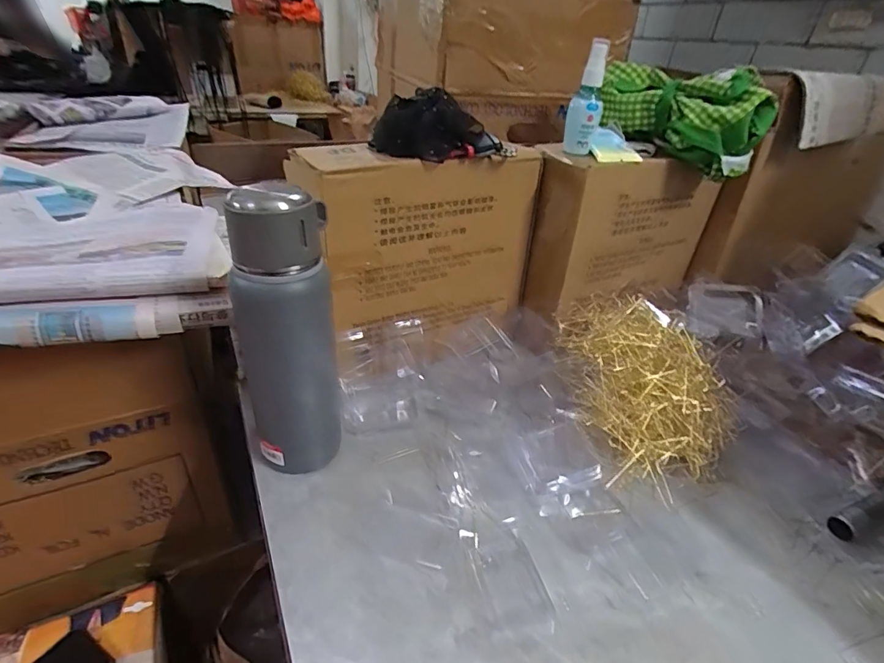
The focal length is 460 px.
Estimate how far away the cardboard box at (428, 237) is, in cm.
58.0
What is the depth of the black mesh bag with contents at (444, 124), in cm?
49.3
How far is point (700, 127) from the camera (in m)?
0.55
